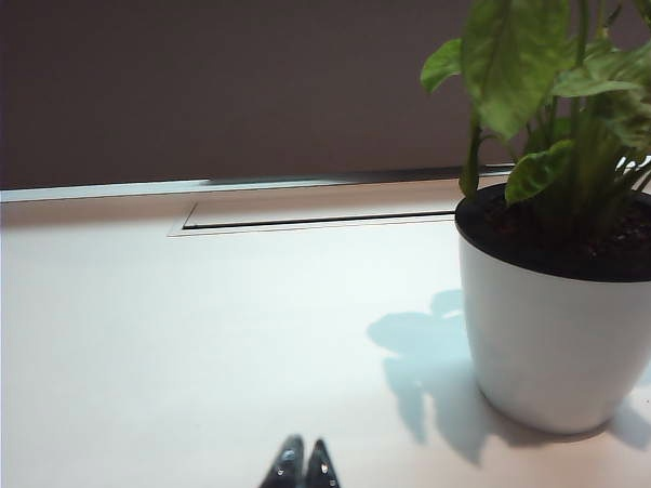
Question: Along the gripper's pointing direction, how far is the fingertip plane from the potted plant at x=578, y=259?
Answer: Approximately 15 cm.

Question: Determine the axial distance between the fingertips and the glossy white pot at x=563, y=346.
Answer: Something like 14 cm.

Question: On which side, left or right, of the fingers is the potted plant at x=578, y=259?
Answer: right

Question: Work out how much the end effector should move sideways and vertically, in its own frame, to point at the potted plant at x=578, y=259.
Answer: To line the gripper up with the potted plant at x=578, y=259 in its own frame, it should move 12 cm to the right and 4 cm down.

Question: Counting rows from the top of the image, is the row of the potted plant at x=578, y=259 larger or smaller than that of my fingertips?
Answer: The row number is smaller for the potted plant at x=578, y=259.

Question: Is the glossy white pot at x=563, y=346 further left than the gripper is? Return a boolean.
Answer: False

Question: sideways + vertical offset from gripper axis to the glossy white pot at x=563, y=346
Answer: Shift 12 cm to the right and 8 cm down.

